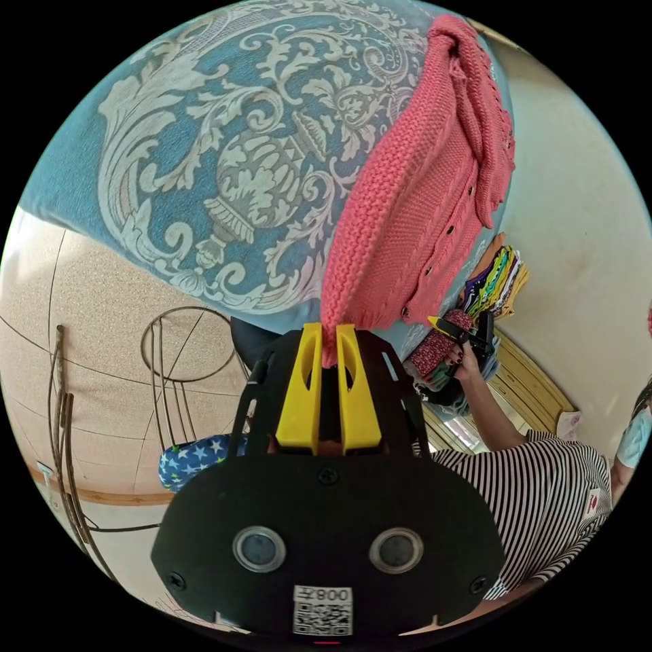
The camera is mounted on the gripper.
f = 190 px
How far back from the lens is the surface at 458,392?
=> 82 centimetres.
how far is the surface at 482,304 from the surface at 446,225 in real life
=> 83 centimetres.
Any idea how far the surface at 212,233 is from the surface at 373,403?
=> 16 centimetres.
